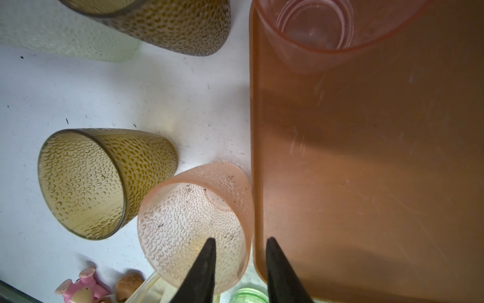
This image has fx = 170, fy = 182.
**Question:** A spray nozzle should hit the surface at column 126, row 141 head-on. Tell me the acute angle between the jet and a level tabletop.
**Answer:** About 6 degrees

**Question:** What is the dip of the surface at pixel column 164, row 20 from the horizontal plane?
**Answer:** About 84 degrees

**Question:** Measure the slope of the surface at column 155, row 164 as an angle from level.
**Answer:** About 86 degrees

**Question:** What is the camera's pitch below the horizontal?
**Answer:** About 73 degrees

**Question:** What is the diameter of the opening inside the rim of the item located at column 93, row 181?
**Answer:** About 0.070 m

